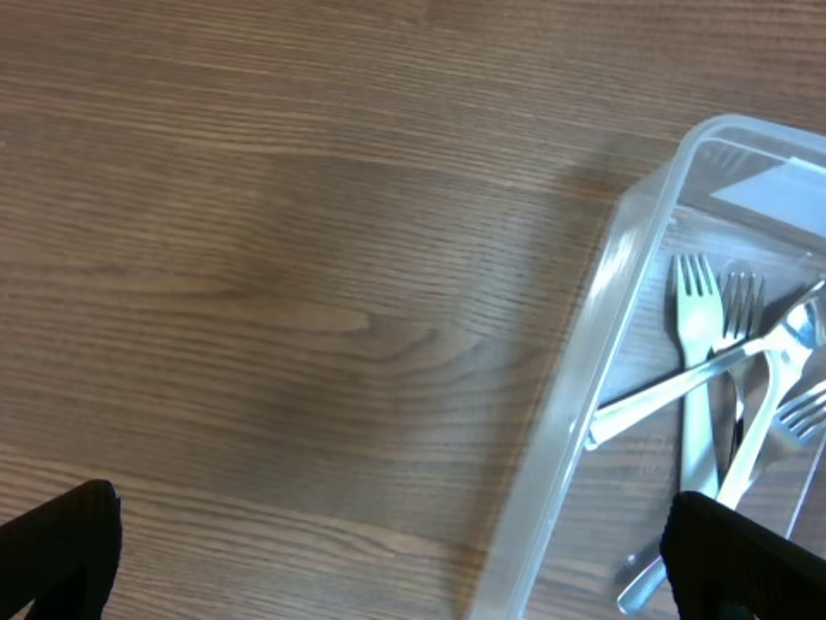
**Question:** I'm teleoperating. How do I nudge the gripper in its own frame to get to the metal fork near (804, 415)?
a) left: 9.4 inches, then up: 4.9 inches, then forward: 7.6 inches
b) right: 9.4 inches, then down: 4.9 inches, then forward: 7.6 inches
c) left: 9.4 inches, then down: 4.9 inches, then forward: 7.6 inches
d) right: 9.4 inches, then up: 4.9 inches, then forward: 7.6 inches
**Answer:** b)

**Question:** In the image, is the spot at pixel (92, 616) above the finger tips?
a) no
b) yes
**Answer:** a)

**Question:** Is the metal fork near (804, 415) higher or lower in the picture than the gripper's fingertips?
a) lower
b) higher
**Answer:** b)

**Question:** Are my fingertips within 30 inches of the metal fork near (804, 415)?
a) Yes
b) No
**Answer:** a)

